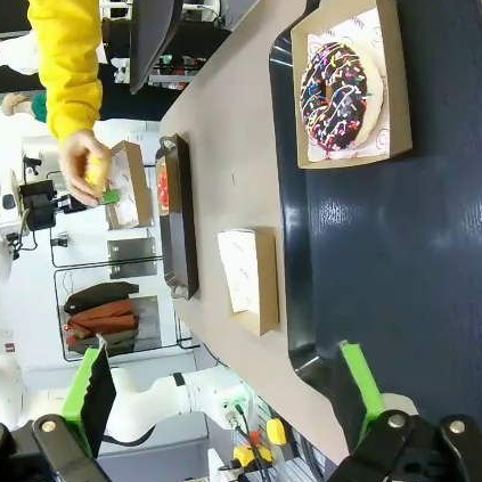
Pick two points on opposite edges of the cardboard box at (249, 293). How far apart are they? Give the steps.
Real span: about 15.4 cm
Endpoints: (245, 230), (253, 334)
Span in pixels = sqrt((253 - 245)^2 + (334 - 230)^2) = 104 px
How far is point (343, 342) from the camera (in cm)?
40.2
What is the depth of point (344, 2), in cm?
30.4
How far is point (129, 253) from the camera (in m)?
4.434
